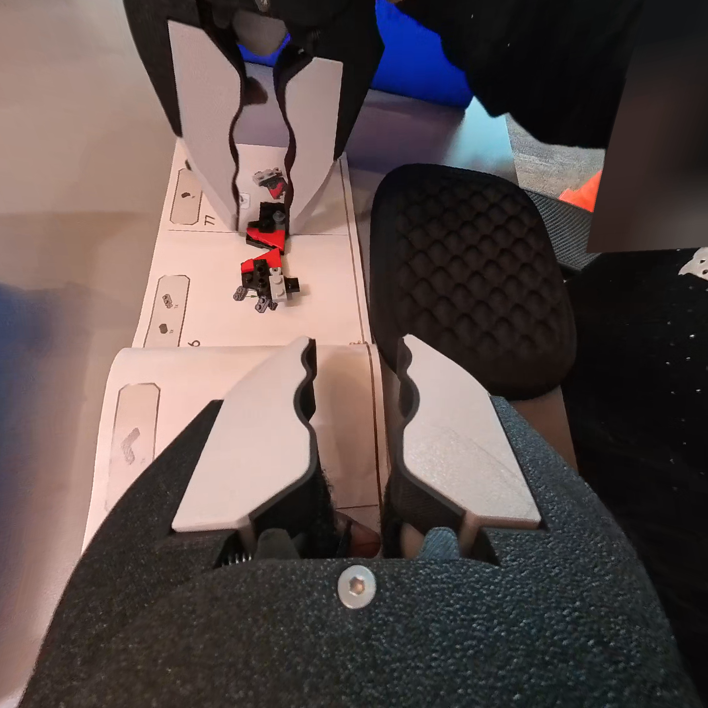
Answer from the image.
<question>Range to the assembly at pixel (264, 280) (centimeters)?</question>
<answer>18.3 centimeters</answer>
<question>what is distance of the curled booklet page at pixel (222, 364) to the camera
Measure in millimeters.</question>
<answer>167 millimeters</answer>
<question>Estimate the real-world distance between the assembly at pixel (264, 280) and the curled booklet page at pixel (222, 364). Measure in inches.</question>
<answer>2.1 inches</answer>
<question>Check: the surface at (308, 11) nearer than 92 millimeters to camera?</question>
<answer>no</answer>
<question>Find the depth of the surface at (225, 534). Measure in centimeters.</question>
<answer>6.1 centimeters</answer>
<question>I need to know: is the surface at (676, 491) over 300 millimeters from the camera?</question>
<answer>no</answer>
